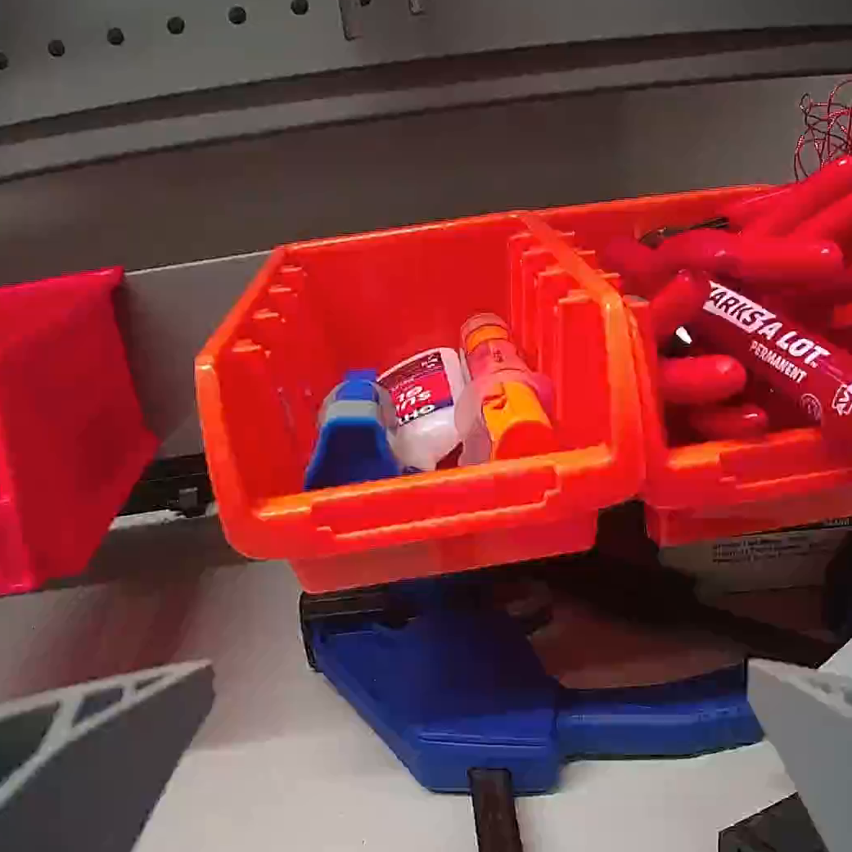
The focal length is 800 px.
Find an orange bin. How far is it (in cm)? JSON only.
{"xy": [344, 304], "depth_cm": 32.0}
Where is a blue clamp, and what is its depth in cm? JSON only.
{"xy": [446, 677], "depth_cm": 27.5}
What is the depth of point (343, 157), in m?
0.44
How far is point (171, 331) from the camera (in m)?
0.32
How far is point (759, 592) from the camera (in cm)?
32.1
